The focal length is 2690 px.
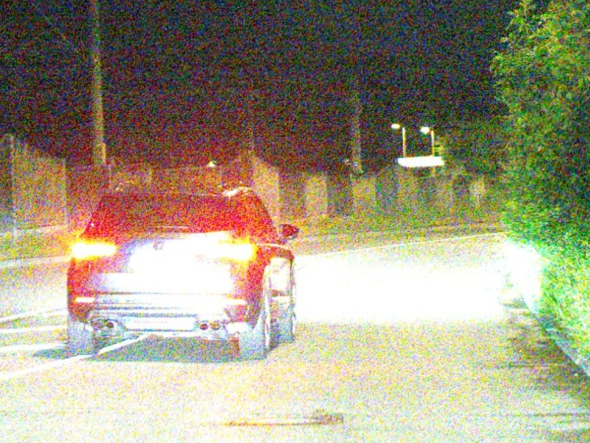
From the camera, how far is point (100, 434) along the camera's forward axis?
56.0 feet

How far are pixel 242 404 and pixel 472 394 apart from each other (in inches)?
78.6

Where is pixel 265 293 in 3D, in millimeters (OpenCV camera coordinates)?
(-252, 615, 22986)

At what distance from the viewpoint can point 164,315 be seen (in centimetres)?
2289

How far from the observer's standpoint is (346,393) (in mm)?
20433

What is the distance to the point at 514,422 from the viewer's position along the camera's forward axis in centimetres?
1814

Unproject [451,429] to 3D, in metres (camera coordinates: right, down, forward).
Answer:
(1.02, 1.35, 17.65)

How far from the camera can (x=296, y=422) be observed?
1821cm

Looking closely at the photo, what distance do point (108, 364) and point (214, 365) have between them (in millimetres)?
942

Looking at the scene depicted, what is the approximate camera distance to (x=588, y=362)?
80.9 feet

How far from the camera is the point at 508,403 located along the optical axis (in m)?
19.8

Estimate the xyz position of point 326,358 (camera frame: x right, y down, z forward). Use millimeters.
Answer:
(290, 1268, 25154)

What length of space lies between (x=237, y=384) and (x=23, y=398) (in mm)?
2124

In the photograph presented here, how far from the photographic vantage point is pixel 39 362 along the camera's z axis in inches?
947

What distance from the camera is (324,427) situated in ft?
58.7
